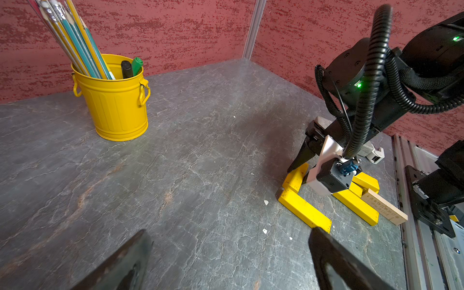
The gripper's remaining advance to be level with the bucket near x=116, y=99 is 7.8 in.
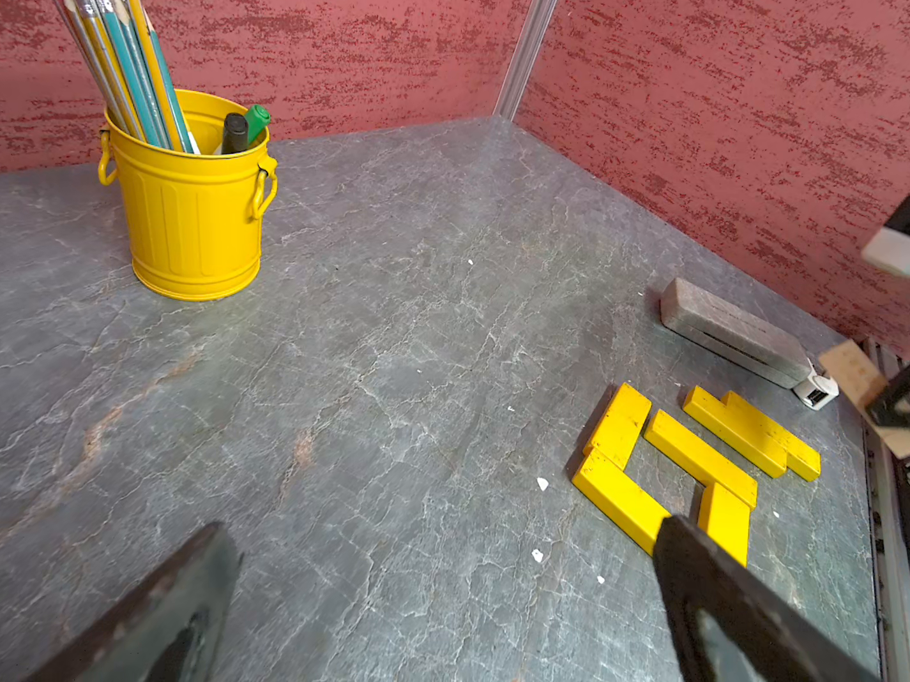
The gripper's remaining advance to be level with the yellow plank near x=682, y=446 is 8.3 in.
